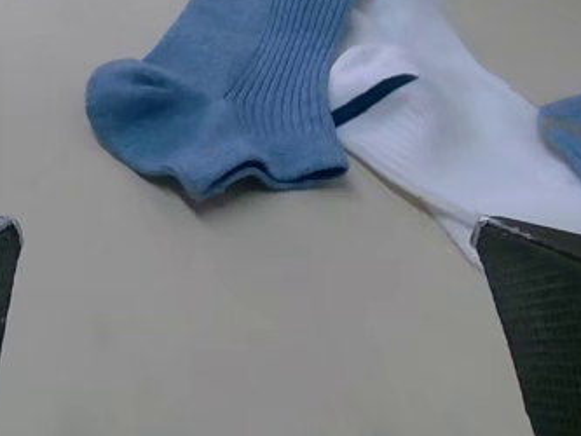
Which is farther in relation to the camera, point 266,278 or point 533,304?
point 266,278

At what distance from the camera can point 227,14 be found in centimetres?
28.2

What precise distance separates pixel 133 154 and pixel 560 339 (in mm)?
165

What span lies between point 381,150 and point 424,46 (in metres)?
0.076

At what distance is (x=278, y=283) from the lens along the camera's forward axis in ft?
0.667

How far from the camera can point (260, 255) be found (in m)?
0.209

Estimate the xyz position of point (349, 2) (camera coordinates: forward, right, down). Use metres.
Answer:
(0.299, 0.026, -0.094)

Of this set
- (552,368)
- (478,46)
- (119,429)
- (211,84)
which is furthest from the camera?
(478,46)

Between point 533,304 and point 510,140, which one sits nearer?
point 533,304

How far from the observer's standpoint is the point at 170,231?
207 mm

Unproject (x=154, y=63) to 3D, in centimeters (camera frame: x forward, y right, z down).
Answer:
(25.1, -5.2, -5.8)

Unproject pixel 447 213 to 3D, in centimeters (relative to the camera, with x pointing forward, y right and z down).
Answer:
(24.0, 5.2, -0.2)

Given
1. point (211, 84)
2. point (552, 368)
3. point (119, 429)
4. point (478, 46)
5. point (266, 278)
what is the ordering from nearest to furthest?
point (552, 368) → point (119, 429) → point (266, 278) → point (211, 84) → point (478, 46)

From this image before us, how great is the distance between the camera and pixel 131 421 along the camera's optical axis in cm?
16.1

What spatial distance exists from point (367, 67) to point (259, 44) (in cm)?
4.4

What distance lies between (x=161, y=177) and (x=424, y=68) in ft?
0.404

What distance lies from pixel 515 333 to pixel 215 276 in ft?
0.371

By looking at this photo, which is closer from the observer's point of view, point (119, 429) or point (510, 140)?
point (119, 429)

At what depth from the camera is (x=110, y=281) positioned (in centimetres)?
18.8

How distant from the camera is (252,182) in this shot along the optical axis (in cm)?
23.1

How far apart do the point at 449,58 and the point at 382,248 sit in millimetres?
115

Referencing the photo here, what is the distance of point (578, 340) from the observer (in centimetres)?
8.3

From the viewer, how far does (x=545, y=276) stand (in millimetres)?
90
